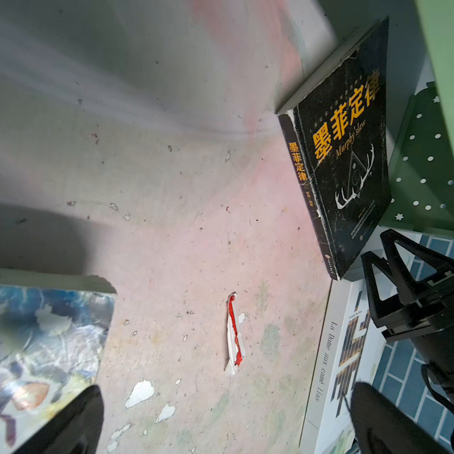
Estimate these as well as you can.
Cutting a strip off one side of this photo to lose the black book at (348, 157) but keep the red-and-white paper scrap at (234, 337), which side should I cut, right or left?
Answer: right
Measured horizontally, which is nearer the left border of the photo: the black book at (348, 157) or the red-and-white paper scrap at (234, 337)?
Answer: the red-and-white paper scrap
